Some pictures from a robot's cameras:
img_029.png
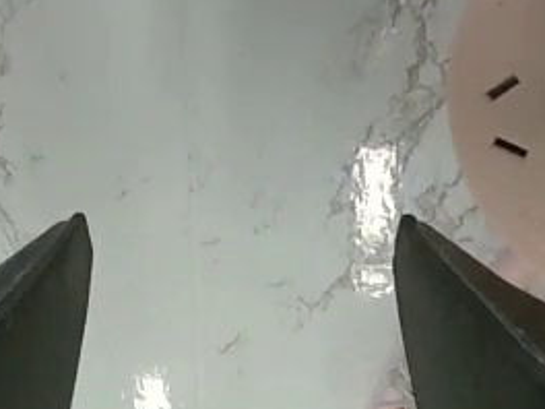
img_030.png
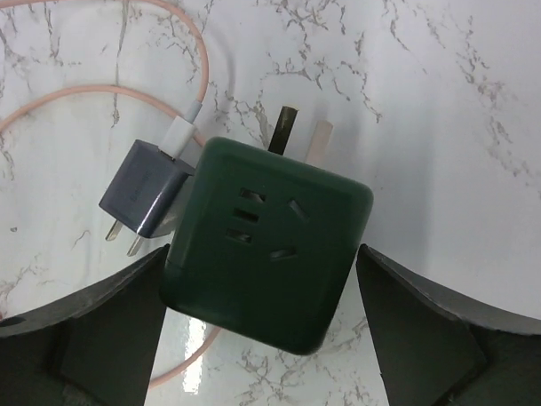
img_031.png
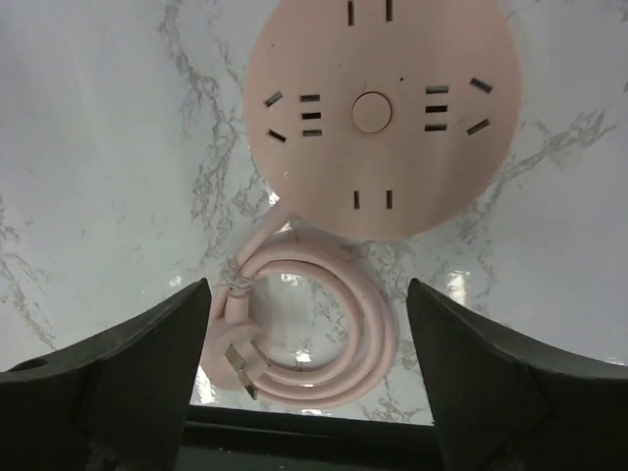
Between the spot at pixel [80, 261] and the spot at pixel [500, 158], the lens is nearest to the spot at pixel [500, 158].
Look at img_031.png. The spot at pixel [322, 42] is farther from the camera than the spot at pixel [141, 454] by 2 inches.
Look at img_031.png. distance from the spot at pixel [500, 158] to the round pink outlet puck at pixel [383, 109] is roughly 2 inches
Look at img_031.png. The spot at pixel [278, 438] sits 10 inches from the camera.
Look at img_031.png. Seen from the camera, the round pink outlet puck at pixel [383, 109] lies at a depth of 5 inches.
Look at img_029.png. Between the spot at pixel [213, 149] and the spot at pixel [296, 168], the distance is 1 inch.
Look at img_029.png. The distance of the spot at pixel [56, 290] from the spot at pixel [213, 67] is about 5 inches.
